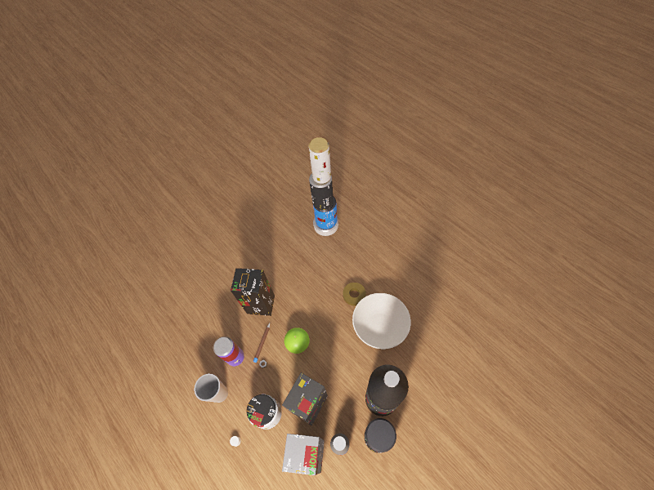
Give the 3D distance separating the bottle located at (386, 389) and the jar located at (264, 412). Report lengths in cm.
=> 34.4 cm.
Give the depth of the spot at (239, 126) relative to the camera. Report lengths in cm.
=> 160.3 cm.
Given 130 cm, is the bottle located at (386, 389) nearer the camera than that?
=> Yes.
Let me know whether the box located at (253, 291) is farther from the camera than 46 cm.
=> Yes.
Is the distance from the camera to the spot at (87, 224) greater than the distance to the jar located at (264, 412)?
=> Yes.
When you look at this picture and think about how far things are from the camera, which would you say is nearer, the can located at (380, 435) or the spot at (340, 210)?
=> The can located at (380, 435).
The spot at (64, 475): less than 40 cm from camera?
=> No.
